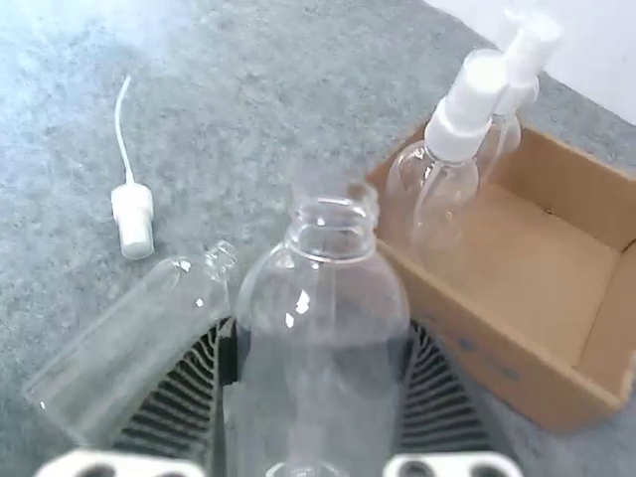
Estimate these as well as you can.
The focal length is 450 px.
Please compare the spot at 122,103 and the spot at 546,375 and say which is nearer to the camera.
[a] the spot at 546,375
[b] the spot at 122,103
a
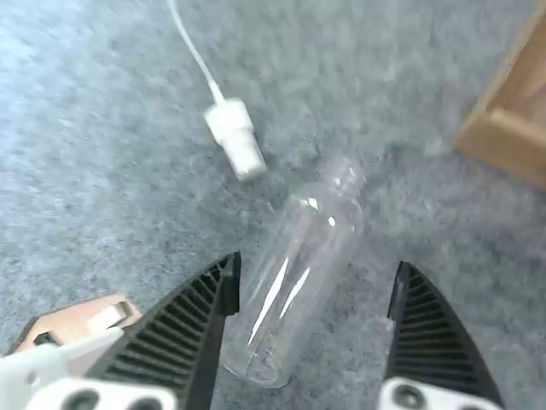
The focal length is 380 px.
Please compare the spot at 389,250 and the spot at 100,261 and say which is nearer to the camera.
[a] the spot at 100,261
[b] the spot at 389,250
b
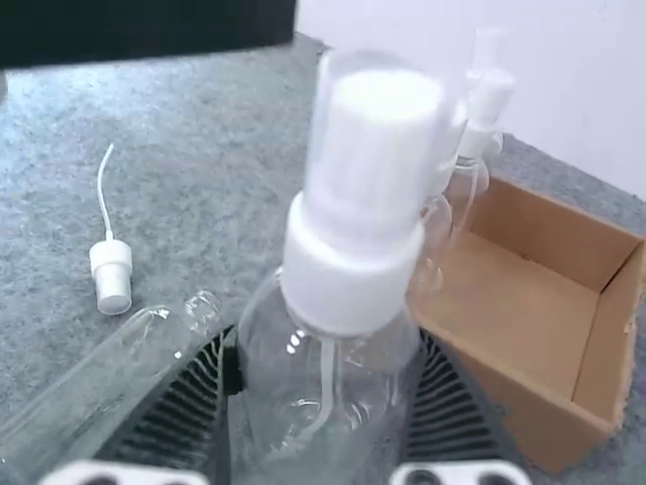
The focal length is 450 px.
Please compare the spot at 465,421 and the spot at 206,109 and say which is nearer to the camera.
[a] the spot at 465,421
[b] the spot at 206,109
a
